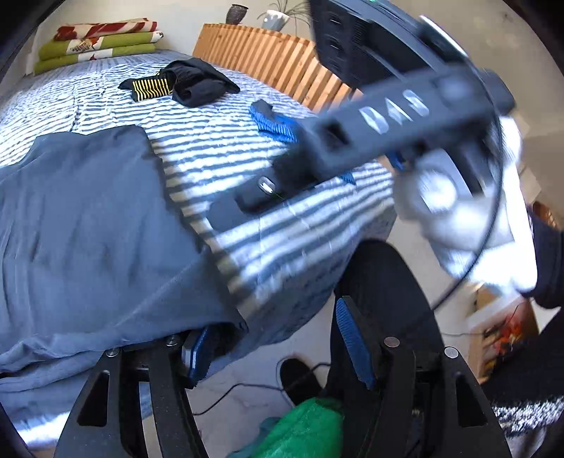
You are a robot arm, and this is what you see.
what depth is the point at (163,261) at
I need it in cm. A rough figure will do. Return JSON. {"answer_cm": 12}
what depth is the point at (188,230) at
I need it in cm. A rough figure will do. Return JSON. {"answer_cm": 14}
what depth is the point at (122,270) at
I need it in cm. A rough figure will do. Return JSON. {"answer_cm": 10}
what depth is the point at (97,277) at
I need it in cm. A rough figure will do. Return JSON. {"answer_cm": 9}
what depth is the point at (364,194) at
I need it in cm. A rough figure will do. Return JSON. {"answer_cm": 33}
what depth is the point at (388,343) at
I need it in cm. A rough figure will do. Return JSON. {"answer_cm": 7}
